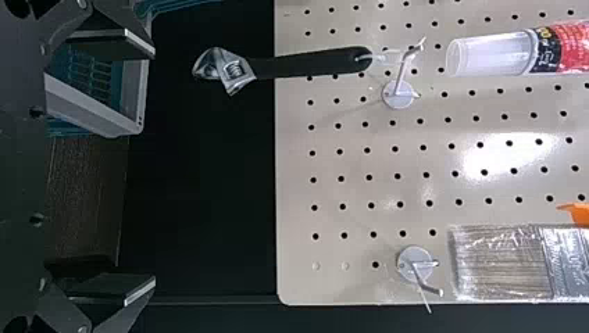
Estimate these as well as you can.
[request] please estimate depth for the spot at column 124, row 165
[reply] Approximately 439 millimetres
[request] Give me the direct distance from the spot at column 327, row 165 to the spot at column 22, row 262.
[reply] Approximately 295 millimetres
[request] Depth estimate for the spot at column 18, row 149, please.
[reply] Approximately 70 millimetres
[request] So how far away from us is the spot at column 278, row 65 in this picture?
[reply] Approximately 293 millimetres
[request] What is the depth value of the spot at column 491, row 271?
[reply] Approximately 217 millimetres
